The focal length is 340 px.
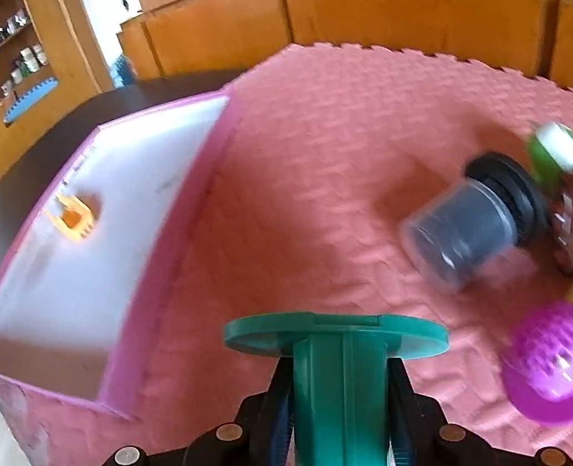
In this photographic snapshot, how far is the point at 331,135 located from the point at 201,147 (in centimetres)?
10.8

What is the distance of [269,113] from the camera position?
330 millimetres

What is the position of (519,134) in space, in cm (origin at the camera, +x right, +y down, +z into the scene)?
(19.7, -9.4, 24.1)

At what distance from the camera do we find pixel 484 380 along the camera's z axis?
0.413ft

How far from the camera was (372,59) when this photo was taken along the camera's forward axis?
39.2cm

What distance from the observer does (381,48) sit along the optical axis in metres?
0.419

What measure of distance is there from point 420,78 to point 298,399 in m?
0.357

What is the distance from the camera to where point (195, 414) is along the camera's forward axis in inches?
5.75

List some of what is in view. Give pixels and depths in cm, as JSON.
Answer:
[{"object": "black cap", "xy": [511, 182], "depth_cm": 13.9}, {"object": "lid", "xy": [163, 243], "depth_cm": 19.4}, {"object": "purple ball", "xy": [558, 365], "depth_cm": 8.2}]

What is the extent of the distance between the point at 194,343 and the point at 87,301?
3.93 inches

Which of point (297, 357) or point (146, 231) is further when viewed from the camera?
point (146, 231)

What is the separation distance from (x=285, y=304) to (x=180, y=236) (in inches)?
3.37

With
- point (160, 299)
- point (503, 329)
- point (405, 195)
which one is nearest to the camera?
point (503, 329)

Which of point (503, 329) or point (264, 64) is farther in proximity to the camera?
point (264, 64)

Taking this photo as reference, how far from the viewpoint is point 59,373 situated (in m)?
0.175

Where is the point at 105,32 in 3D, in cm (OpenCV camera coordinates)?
(-103.2, -112.1, 145.9)

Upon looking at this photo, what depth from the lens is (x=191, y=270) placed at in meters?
0.210

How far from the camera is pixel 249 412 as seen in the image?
87mm
